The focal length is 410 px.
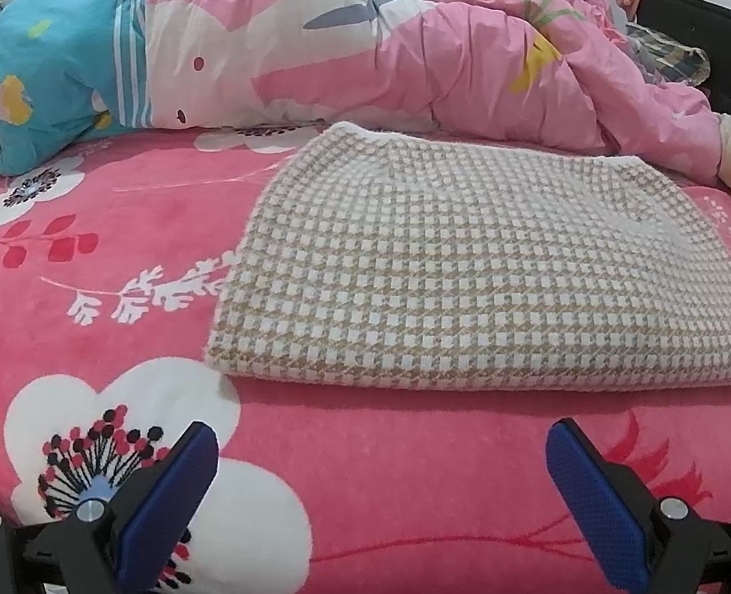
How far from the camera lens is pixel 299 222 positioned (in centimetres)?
29.3

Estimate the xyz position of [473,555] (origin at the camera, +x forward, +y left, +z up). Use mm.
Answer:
(184, -57, -139)

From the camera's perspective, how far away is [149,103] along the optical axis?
0.522 m

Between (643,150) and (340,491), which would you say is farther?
(643,150)

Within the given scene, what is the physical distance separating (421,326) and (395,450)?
0.250 feet

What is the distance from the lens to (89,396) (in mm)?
241

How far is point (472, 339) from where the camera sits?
241mm

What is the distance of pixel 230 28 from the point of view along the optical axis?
0.443 metres

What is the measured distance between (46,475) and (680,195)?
24.68 inches

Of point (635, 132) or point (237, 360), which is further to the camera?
point (635, 132)

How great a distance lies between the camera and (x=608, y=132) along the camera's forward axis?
51.4 cm

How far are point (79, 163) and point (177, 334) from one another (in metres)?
0.522

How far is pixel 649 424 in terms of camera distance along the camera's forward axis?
0.228m

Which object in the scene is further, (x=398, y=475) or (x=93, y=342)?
(x=93, y=342)

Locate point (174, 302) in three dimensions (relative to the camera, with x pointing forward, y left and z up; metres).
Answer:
(0.307, 0.155, -0.003)

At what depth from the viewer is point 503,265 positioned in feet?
0.862

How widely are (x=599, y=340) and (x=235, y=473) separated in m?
0.238
